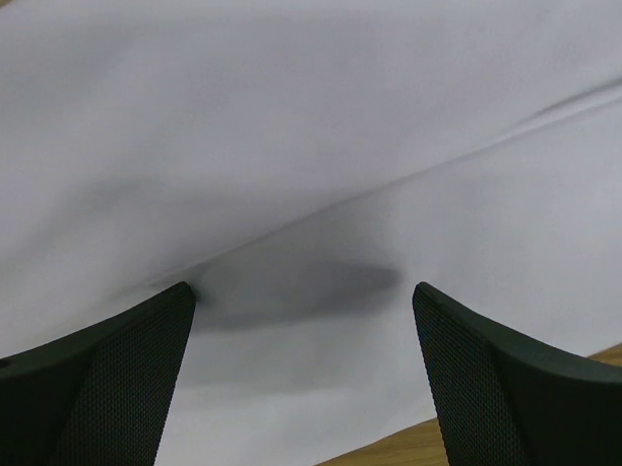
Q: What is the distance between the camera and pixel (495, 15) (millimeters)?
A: 126 mm
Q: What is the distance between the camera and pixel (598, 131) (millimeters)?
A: 144 mm
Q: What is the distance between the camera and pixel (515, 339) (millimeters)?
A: 89 mm
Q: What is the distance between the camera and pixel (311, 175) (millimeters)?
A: 140 mm
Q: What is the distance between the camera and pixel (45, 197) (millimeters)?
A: 134 mm
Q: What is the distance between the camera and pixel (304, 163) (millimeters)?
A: 139 mm
